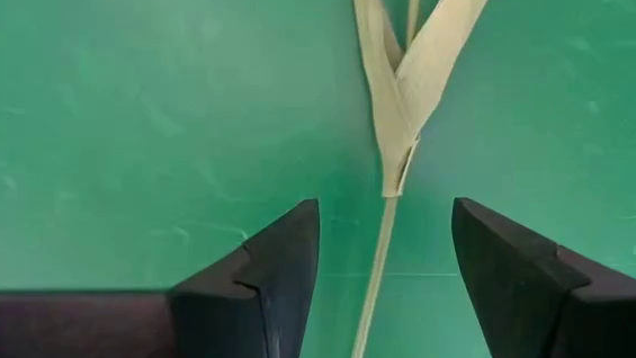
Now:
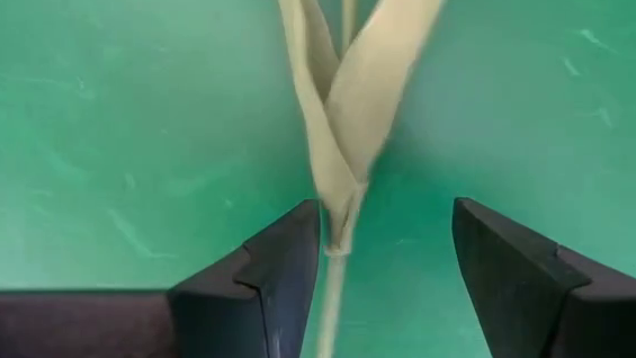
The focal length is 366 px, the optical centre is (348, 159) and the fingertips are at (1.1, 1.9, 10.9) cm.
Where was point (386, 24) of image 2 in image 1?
[445, 19]
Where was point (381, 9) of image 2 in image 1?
[438, 10]
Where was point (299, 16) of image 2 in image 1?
[376, 11]
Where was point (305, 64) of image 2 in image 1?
[381, 44]
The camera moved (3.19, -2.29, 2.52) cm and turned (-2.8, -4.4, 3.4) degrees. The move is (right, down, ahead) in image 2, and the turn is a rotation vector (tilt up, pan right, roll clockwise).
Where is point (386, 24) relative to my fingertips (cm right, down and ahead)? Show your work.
In image 1: (445, 19)
Lens distortion: small
Corrected for the turn = (445, 19) rotated by (2.8, 4.4, -3.4) degrees = (469, -12)
Parallax in x = 469 − 386 = 83 px
Pixels from centre = 469 − 348 = 121 px
Depth = (focal length × move right − pixels from centre × move ahead) ÷ parallax = (366 × 3.19 − 121 × 2.52) ÷ 83 = (1167.54 − 304.92) ÷ 83 = 862.62 ÷ 83 = 10.4 cm
Right of the camera = (x − centre x) × depth ÷ focal length = (386 − 348) × 10.4 ÷ 366 = 1.1 cm
Down from the camera = (y − centre y) × depth ÷ focal length = (24 − 159) × 10.4 ÷ 366 = -3.8 cm
From the fingertips = (right, down, depth) − fingertips = (1.1, -3.8, 10.4) − (1.1, 1.9, 10.9) = (0.0, -5.7, -0.5) cm
Between the fingers? no
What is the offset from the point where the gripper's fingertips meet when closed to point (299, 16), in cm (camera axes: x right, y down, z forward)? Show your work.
In image 1: (376, 11)
Lens distortion: small
Corrected for the turn = (376, 11) rotated by (2.8, 4.4, -3.4) degrees = (396, -14)
Parallax in x = 396 − 299 = 97 px
Pixels from centre = 396 − 348 = 48 px
Depth = (focal length × move right − pixels from centre × move ahead) ÷ parallax = (366 × 3.19 − 48 × 2.52) ÷ 97 = (1167.54 − 120.96) ÷ 97 = 1046.58 ÷ 97 = 10.8 cm
Right of the camera = (x − centre x) × depth ÷ focal length = (299 − 348) × 10.8 ÷ 366 = -1.4 cm
Down from the camera = (y − centre y) × depth ÷ focal length = (16 − 159) × 10.8 ÷ 366 = -4.2 cm
From the fingertips = (right, down, depth) − fingertips = (-1.4, -4.2, 10.8) − (1.1, 1.9, 10.9) = (-2.5, -6.1, -0.1) cm
Between the fingers? no
